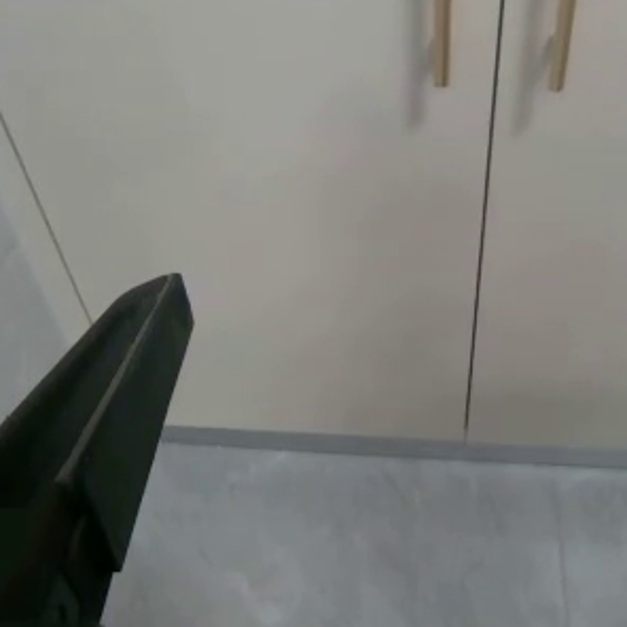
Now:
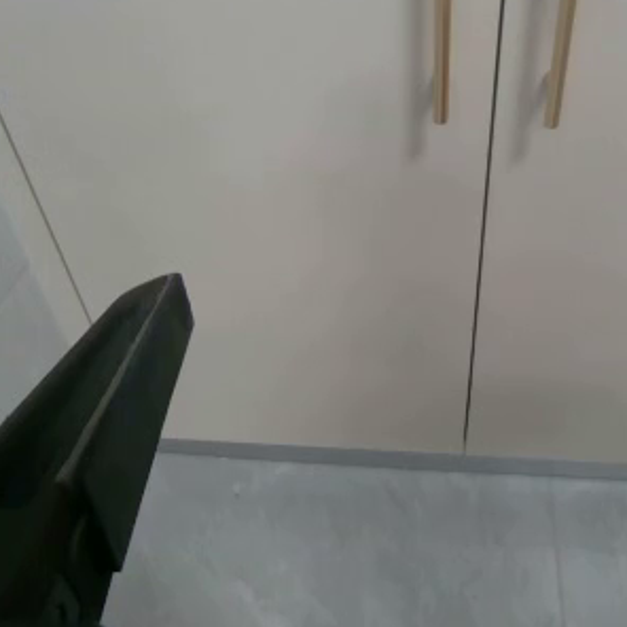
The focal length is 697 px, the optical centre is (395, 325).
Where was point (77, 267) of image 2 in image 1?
[67, 244]
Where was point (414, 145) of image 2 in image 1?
[413, 112]
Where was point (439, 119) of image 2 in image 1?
[440, 83]
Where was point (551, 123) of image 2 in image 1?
[556, 86]
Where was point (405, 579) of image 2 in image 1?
[405, 569]
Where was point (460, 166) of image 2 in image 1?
[461, 134]
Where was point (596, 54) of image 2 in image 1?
[602, 13]
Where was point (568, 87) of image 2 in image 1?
[574, 50]
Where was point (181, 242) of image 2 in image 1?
[173, 216]
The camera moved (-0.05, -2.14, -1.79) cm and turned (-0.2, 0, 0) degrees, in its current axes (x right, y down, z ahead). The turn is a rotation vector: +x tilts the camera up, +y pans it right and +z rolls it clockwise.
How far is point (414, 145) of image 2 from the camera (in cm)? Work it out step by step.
Match in image 1: (413, 112)
Lens distortion: small
Corrected for the turn = (413, 112) rotated by (0.2, 0, 0) degrees = (413, 109)
Parallax in y = 109 − 145 = -36 px
Pixels from centre = 109 − 325 = -216 px
Depth = (focal length × move down − pixels from centre × move ahead) / parallax = (697 × (-2.14) − (-216) × (-1.79)) / (-36) = (-1491.58 − 386.64) / (-36) = -1878.22 / (-36) = 52.2 cm
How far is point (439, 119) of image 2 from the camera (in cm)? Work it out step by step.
Match in image 1: (440, 83)
Lens distortion: small
Corrected for the turn = (440, 83) rotated by (0.2, 0, 0) degrees = (440, 80)
Parallax in y = 80 − 119 = -39 px
Pixels from centre = 80 − 325 = -245 px
Depth = (focal length × move down − pixels from centre × move ahead) / parallax = (697 × (-2.14) − (-245) × (-1.79)) / (-39) = (-1491.58 − 438.55) / (-39) = -1930.13 / (-39) = 49.5 cm
